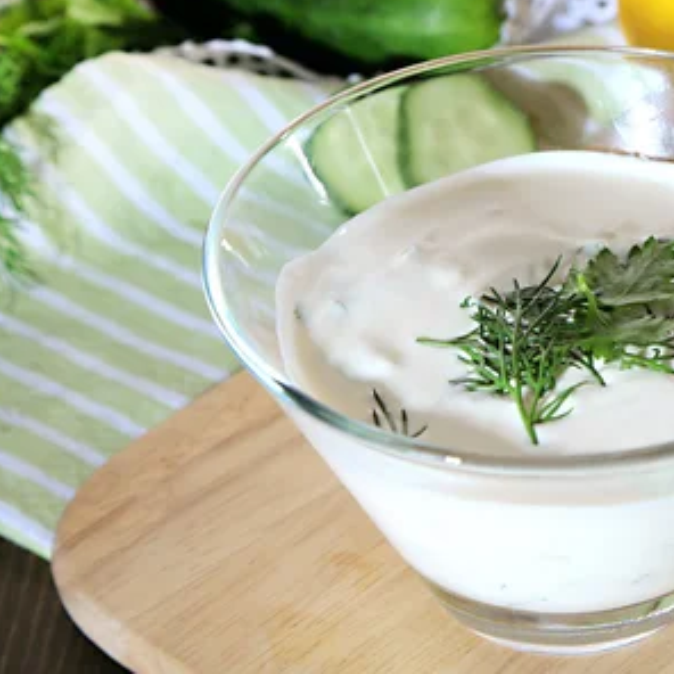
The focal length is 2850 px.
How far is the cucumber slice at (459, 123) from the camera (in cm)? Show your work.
Opposite edges: (400, 154), (526, 116)
Physical span ≈ 2.8 cm
Apparent span = √((526 - 400)² + (154 - 116)²) = 132 px
Distance from the camera = focal length × physical span / apparent span = 2850 × 2.8 / 132 = 60.5 cm
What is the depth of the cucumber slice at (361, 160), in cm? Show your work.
Opposite edges: (355, 102), (355, 214)
Physical span ≈ 2.4 cm
Apparent span = 214 - 102 = 112 px
Distance from the camera = focal length × physical span / apparent span = 2850 × 2.4 / 112 = 61.1 cm
